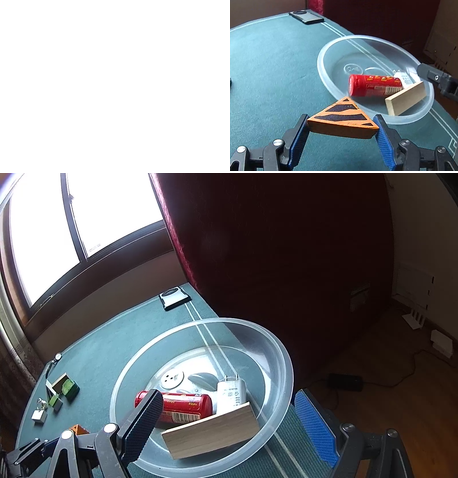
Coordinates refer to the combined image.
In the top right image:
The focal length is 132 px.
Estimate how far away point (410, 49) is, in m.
1.267
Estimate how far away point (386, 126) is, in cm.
9.2
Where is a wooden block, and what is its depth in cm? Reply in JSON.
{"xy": [405, 100], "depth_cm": 19.1}
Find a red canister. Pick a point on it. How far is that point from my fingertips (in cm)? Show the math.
Where the fingertips would meet: pixel (340, 116), depth ≈ 13.1 cm
Red canister: pixel (375, 84), depth ≈ 19.9 cm
Forward = object depth − fingertip depth = 19.9 − 13.1 = 6.8 cm
Right of the fingertips ≈ 5.3 cm
Down from the fingertips ≈ -3.0 cm
Total distance = √(forward² + right² + down²) = √(6.8² + 5.3² + (-3.0)²) = 9.1 cm
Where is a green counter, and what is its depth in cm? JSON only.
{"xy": [259, 69], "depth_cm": 22.5}
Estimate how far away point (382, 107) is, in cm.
20.3
